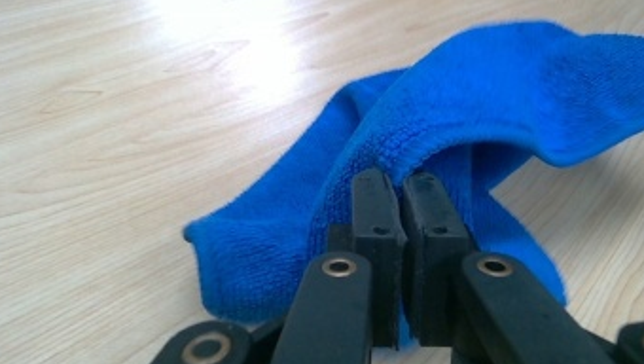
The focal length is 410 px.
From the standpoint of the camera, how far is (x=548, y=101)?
0.581 ft

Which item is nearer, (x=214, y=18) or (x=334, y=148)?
(x=334, y=148)

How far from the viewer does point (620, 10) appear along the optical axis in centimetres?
36.0

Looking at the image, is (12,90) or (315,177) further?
(12,90)

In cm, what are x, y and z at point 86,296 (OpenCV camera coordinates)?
(-9.1, 4.5, 16.5)

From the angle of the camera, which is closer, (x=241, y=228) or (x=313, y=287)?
(x=313, y=287)

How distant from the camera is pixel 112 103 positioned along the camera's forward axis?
0.24 meters

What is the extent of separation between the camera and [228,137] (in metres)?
0.23

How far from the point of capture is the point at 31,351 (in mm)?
152

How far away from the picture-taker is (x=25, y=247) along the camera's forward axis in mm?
178

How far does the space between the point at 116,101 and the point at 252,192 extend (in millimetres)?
115

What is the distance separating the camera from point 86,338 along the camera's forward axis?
0.509 ft

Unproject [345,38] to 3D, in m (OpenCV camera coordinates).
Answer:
(0.018, -0.104, 0.296)

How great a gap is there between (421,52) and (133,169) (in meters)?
0.20

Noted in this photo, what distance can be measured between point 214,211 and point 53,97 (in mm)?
137

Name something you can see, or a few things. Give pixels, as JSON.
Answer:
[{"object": "cloth", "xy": [480, 110]}]

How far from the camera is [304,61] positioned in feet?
0.90

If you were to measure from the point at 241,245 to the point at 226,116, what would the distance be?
110 millimetres
